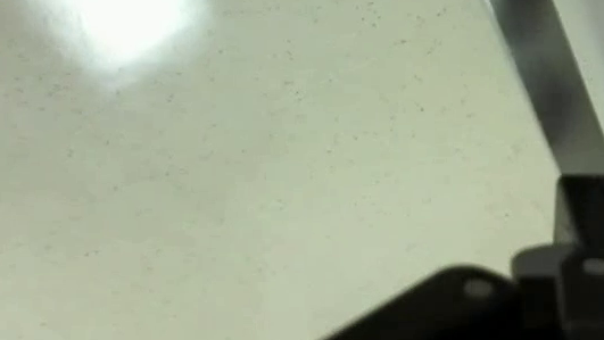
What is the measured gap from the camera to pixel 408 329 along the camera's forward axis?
0.362 ft

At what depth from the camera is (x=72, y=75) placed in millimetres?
904

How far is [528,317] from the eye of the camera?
0.121 meters

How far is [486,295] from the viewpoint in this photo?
0.116 metres
